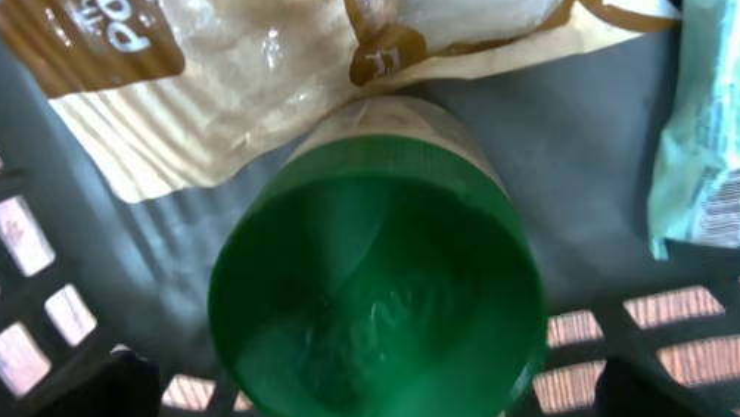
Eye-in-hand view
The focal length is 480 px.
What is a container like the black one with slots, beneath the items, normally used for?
It is normally used for holding or carrying a collection of items.
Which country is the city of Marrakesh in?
Marrakesh is in Morocco.
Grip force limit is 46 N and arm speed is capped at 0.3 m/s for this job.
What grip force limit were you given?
46 N
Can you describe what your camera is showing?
A close view shows a round item with a large green end in a dark slotted container, beside a tan and brown plastic package and a light teal wrapper.
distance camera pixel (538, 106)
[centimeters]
Approx. 15.4 cm
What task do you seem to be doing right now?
I seem to be reaching into a container of packaged items, probably to pick one up.
